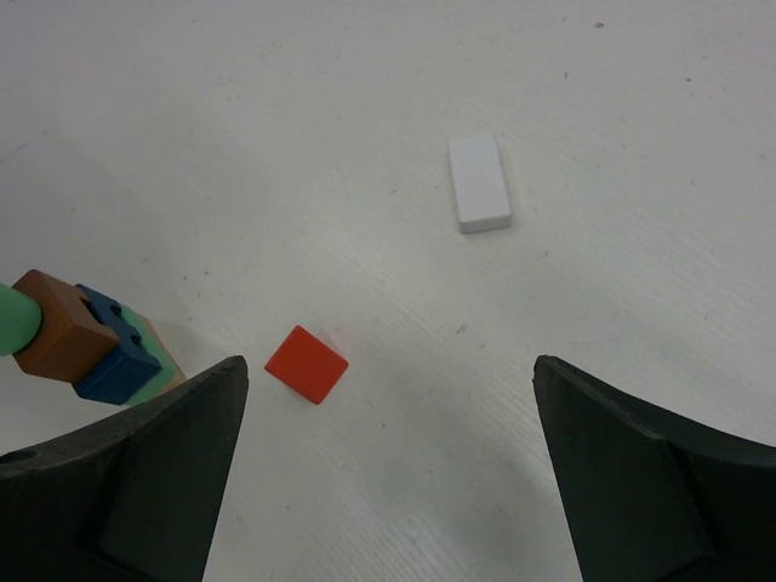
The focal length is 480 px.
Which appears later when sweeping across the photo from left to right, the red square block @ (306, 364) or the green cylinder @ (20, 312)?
The red square block
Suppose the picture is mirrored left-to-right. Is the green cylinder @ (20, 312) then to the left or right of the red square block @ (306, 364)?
Right
